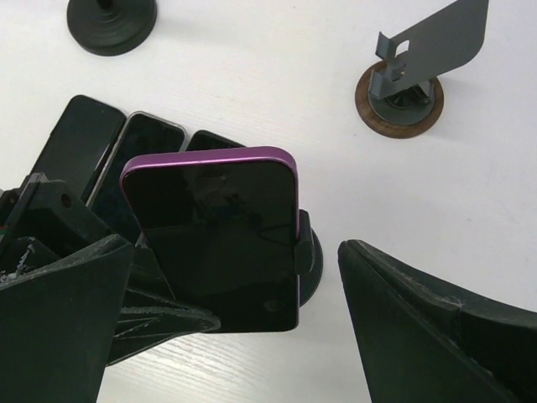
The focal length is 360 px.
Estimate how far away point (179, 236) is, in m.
0.176
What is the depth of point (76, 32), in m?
0.439
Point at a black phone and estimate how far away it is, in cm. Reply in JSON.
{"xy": [86, 133], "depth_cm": 41.5}
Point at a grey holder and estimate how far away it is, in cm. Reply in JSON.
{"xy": [445, 38], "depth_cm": 29.5}
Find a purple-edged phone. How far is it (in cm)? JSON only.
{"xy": [211, 199], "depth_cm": 16.0}
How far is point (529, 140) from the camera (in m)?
0.378
